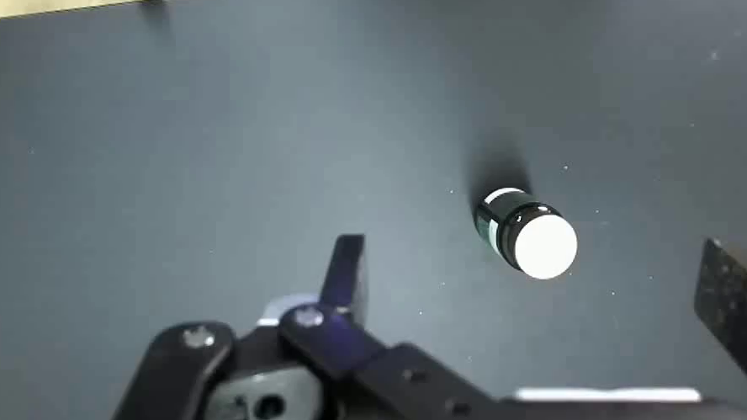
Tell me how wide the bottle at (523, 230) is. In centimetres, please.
approximately 6.0 centimetres

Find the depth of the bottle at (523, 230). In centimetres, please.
approximately 51.0 centimetres

